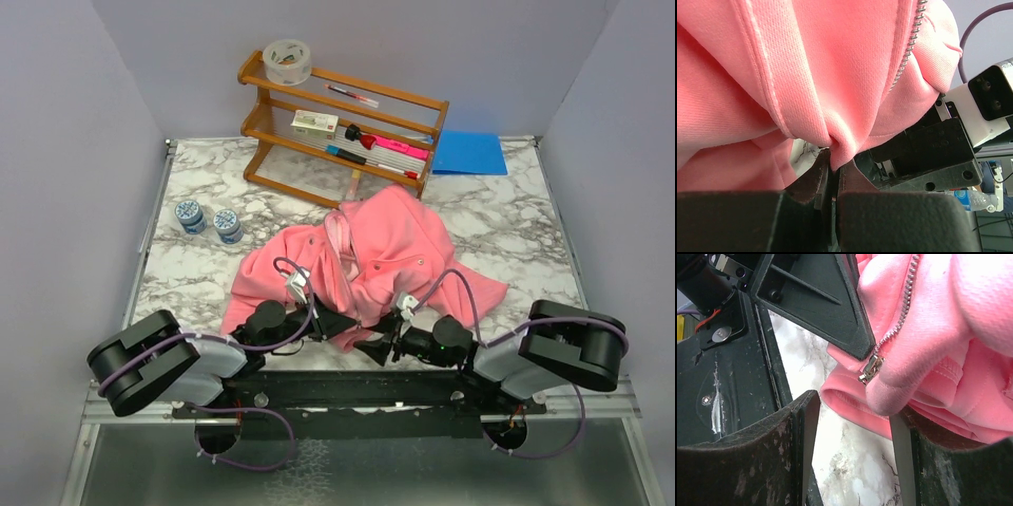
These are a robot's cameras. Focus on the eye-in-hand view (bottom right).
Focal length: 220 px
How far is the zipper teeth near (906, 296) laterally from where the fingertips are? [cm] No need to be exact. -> Right 3 cm
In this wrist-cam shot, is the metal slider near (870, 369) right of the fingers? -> Yes
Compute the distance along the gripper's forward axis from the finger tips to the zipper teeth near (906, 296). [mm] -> Approximately 15 mm
